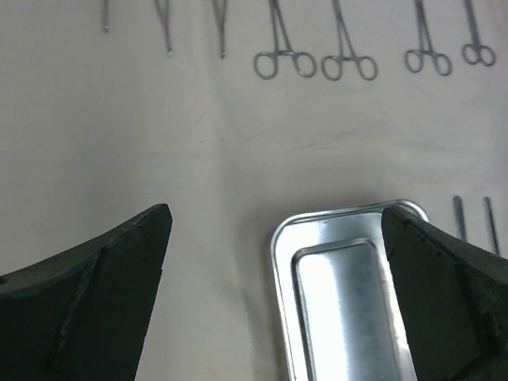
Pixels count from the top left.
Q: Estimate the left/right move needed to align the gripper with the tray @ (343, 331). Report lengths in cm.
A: Something like 6 cm to the right.
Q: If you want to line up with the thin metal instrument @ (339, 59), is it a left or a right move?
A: My answer: right.
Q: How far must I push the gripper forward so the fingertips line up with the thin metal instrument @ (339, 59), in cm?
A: Approximately 27 cm.
